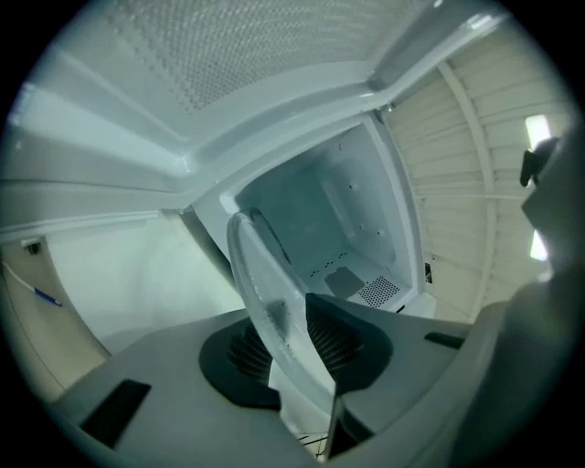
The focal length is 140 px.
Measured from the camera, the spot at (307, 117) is 0.083 m away.
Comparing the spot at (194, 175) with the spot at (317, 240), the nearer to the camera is the spot at (194, 175).
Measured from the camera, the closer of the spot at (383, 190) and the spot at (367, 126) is the spot at (367, 126).
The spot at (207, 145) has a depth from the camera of 0.065 m.
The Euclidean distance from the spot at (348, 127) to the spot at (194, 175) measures 0.160 m.
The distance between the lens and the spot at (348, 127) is 0.127 m.
